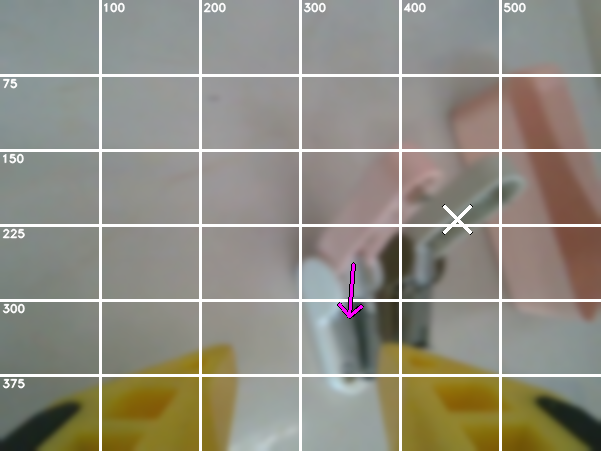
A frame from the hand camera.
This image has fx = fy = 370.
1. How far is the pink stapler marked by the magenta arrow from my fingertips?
Measured at the fingertips, my distance to the pink stapler marked by the magenta arrow is 6.4 centimetres.
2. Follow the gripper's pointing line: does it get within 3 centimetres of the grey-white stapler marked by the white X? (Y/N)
N
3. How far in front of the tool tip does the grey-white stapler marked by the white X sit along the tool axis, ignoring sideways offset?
In the gripper's forward direction, the gap from the tips to the grey-white stapler marked by the white X measures 9.5 centimetres.
